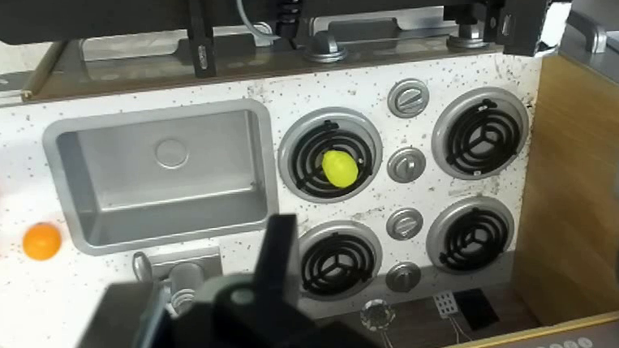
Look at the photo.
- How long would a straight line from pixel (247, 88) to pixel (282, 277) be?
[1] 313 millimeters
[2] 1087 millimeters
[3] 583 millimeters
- [3]
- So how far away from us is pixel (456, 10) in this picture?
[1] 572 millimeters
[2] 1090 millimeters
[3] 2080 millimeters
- [1]
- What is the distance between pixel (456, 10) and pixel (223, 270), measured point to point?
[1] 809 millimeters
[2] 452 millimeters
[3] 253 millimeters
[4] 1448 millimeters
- [2]
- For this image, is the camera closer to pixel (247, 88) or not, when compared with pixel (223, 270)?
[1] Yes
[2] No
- [1]
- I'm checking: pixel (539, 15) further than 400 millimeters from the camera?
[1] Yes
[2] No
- [1]
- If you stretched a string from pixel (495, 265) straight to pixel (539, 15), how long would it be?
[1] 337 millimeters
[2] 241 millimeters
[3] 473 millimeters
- [3]
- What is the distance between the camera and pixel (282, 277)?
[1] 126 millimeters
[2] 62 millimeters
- [1]
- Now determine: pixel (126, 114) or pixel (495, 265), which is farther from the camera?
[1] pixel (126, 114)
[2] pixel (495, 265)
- [2]
